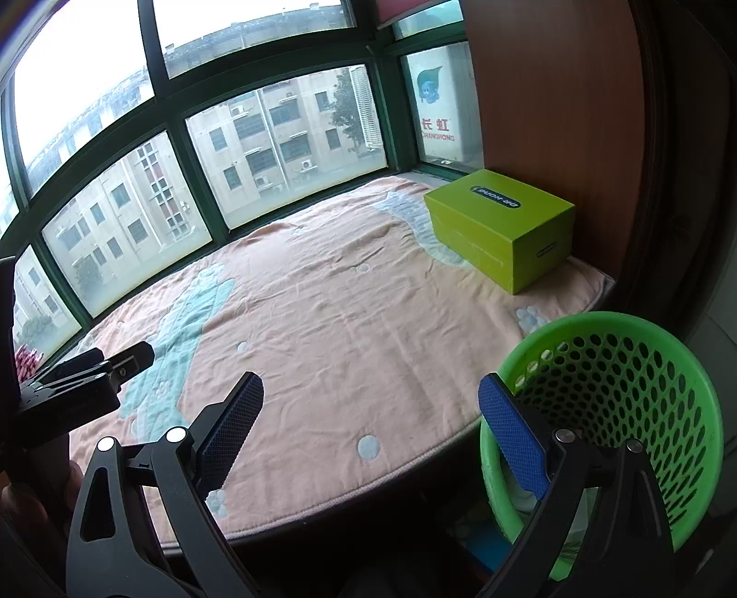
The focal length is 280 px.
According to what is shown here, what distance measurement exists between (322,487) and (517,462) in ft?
0.697

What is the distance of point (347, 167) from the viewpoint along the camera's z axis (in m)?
0.843

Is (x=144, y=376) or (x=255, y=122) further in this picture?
(x=255, y=122)

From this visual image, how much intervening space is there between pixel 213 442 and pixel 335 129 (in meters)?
0.890

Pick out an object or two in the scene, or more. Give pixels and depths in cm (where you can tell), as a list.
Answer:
- green perforated plastic basket [645,395]
- brown wooden panel [552,115]: 27.8 cm
- lime green box [501,226]: 31.7 cm
- pink blanket [349,313]: 39.7 cm

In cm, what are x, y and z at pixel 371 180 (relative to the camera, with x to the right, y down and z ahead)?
(0.2, -37.8, 85.8)

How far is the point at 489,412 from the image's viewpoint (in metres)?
0.098

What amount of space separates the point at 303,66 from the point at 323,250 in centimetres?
54.8

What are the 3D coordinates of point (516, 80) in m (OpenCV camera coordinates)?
(0.222, -0.330, 0.293)

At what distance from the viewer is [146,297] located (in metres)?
0.625

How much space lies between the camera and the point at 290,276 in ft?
1.678

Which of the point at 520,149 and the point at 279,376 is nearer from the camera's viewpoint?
the point at 279,376

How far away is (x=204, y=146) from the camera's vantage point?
0.600 m

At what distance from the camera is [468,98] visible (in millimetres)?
807

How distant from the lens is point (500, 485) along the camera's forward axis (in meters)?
0.145

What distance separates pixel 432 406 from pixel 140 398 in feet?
1.545

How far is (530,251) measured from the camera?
31.3 cm

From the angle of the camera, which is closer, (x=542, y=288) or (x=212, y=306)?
(x=542, y=288)
